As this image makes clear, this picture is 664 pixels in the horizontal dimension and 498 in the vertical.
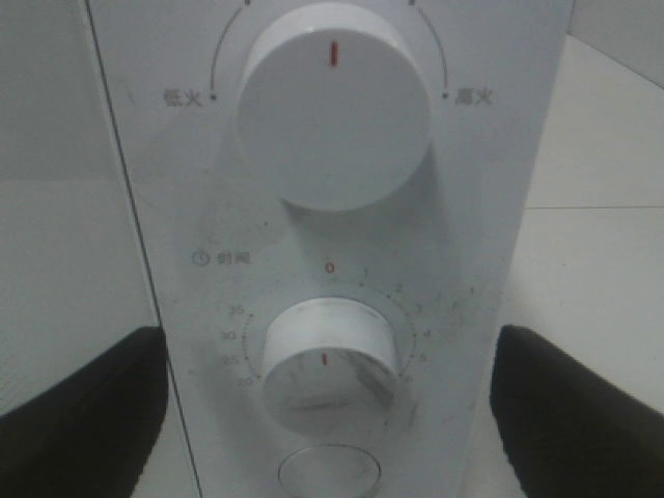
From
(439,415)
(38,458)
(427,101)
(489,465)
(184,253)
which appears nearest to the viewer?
(38,458)

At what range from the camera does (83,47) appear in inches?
4.06

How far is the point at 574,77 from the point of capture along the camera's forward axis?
0.724m

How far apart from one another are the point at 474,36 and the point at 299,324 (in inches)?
3.09

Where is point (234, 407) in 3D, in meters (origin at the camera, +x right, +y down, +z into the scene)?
(-0.030, 0.055, 0.162)

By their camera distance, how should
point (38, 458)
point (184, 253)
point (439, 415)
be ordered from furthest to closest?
1. point (439, 415)
2. point (184, 253)
3. point (38, 458)

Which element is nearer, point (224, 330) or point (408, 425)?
point (224, 330)

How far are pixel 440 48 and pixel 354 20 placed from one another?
0.022 metres

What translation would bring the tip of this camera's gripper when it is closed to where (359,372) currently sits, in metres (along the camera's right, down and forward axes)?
(0.007, 0.005, 0.010)

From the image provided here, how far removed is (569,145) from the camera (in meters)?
0.534

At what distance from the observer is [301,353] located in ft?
0.416

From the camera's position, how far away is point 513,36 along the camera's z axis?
104mm

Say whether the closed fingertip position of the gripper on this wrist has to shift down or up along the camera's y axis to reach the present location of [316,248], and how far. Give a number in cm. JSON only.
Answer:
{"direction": "up", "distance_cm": 2.6}

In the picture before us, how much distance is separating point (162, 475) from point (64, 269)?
9.0cm

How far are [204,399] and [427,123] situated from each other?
0.367ft

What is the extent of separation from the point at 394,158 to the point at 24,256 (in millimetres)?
96

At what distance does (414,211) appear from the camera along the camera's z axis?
12.4cm

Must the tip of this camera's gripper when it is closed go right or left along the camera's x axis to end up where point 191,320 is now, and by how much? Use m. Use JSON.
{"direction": "left", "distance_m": 0.039}

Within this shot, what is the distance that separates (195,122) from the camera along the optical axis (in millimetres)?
112

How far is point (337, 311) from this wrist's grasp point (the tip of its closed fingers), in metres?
0.017

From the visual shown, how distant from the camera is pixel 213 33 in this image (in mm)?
102

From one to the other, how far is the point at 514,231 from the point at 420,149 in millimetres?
45

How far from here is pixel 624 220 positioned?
424 millimetres

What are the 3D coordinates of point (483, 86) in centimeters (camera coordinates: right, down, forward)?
(3.2, -3.0, 10.9)

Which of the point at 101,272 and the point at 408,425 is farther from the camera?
the point at 408,425

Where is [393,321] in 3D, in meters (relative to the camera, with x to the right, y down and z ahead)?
(0.017, 0.025, 0.143)
